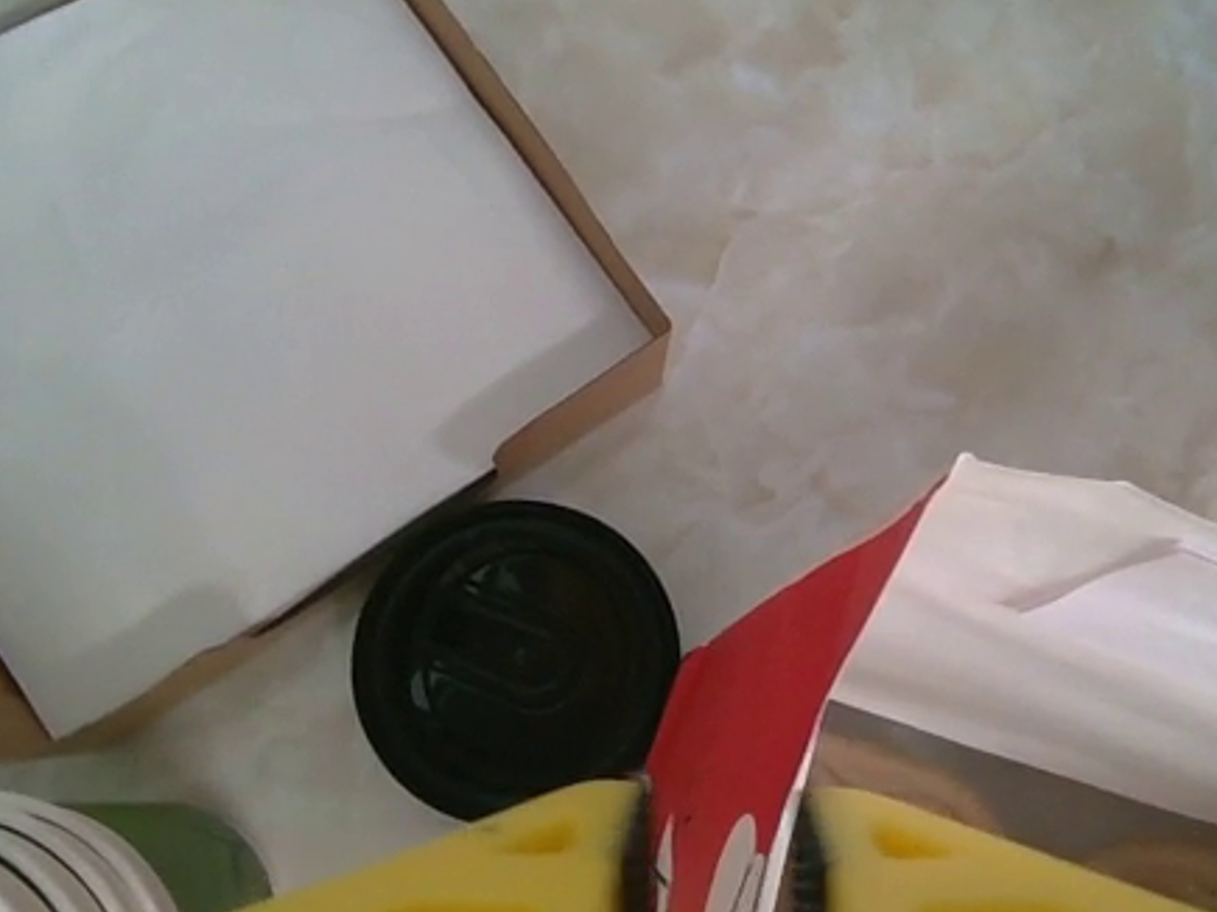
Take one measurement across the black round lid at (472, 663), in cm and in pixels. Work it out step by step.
Actual span ≈ 9.2 cm
Edge pixels: (357, 698), (671, 605)
Span in pixels = √((671 − 357)² + (698 − 605)²) = 327 px
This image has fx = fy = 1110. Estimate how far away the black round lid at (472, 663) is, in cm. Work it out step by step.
Depth = focal length × actual span / span in pixels = 1110 × 9.2 / 327 = 31.2 cm
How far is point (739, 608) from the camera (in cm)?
35.0
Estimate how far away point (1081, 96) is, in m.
0.40
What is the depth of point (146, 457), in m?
0.31
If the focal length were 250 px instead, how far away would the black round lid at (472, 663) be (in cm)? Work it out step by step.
Depth = focal length × actual span / span in pixels = 250 × 9.2 / 327 = 7.0 cm
